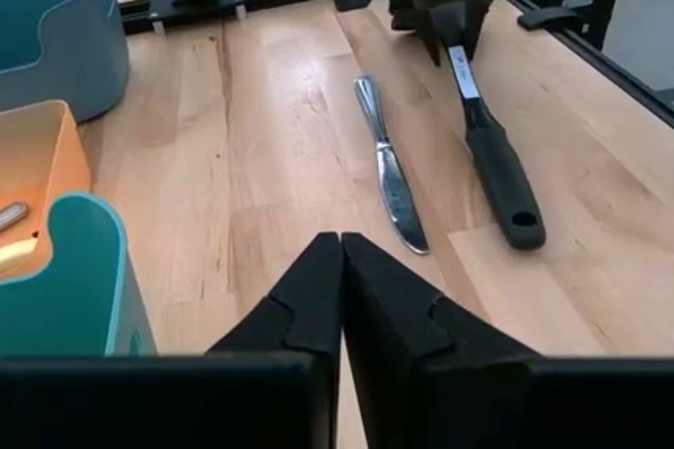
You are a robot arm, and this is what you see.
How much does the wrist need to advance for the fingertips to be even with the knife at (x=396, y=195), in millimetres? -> around 242mm
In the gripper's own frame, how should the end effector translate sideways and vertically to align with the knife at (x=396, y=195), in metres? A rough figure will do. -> 0.06m right and 0.09m down
